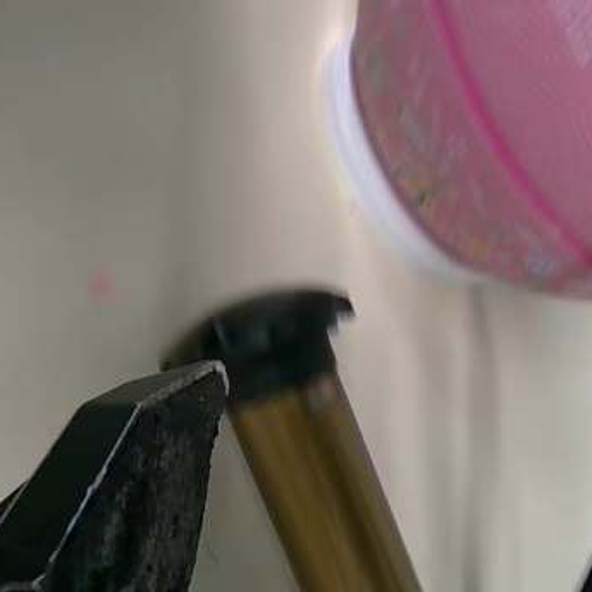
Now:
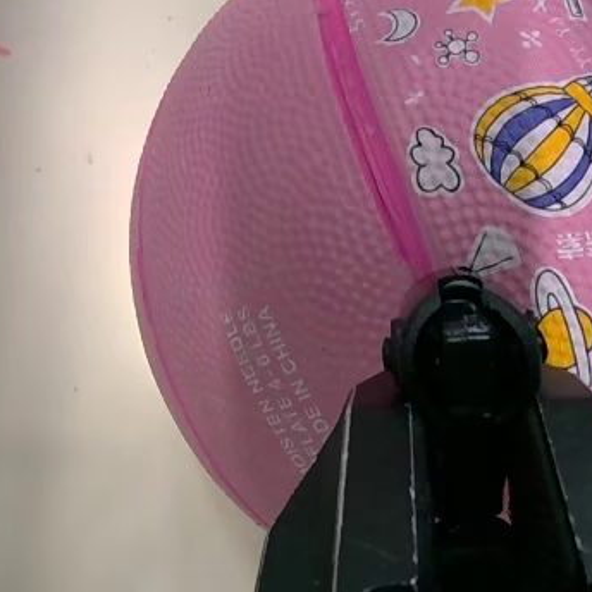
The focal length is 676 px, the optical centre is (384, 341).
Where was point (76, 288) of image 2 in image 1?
[250, 64]
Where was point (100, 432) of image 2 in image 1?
[268, 182]
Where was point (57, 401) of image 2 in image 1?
[237, 142]
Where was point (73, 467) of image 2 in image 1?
[248, 199]
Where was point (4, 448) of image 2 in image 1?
[198, 159]
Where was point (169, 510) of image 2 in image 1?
[318, 269]
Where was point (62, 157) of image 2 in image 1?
out of view
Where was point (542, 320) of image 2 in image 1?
out of view
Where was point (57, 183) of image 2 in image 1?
out of view
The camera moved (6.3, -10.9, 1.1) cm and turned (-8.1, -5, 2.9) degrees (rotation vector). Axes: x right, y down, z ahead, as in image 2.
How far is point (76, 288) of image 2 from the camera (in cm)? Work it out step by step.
Match in image 1: (250, 64)
Lens distortion: small
With the camera's turn undone = (250, 64) rotated by (8.1, 5, -2.9) degrees = (286, -44)
Parallax in y = -44 - 288 = -332 px
Pixels from centre = -44 - 341 = -385 px
Depth = (focal length · move down - pixels from centre · move ahead) / parallax = (676 · (-10.9) - (-385) · 1.1) / (-332) = (-7368.4 - (-423.5)) / (-332) = -6944.9 / (-332) = 20.9 cm
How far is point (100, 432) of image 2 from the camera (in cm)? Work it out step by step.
Match in image 1: (268, 182)
Lens distortion: small
With the camera's turn undone = (268, 182) rotated by (8.1, 5, -2.9) degrees = (314, 84)
Parallax in y = 84 - 432 = -348 px
Pixels from centre = 84 - 341 = -257 px
Depth = (focal length · move down - pixels from centre · move ahead) / parallax = (676 · (-10.9) - (-257) · 1.1) / (-348) = (-7368.4 - (-282.7)) / (-348) = -7085.7 / (-348) = 20.4 cm
